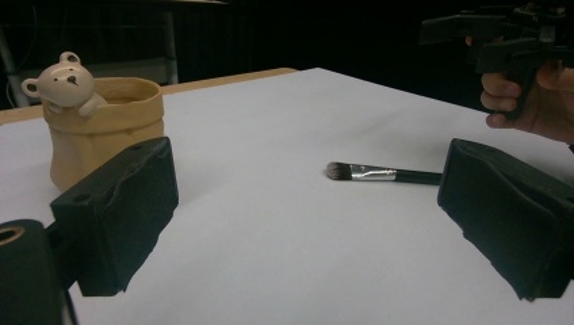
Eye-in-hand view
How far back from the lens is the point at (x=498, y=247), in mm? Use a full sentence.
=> Along the camera's viewing axis, the point at (x=498, y=247) is 74 millimeters out.
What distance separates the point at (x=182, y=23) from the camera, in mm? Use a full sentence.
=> In camera coordinates, the point at (x=182, y=23) has a depth of 2135 millimeters.
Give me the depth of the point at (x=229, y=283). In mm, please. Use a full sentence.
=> The point at (x=229, y=283) appears at a camera distance of 173 millimeters.
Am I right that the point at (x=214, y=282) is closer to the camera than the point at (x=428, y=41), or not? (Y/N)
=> Y
